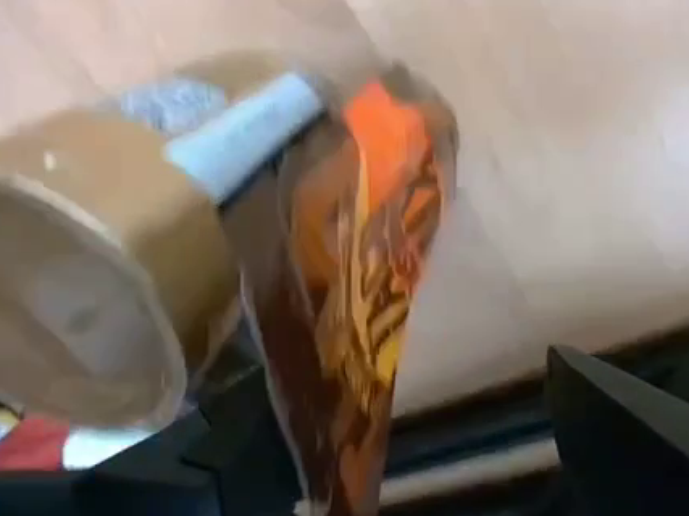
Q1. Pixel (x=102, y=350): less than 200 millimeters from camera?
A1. yes

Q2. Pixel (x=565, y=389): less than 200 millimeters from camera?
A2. yes

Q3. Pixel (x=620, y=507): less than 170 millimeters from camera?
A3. yes

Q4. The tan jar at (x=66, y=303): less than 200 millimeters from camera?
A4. yes

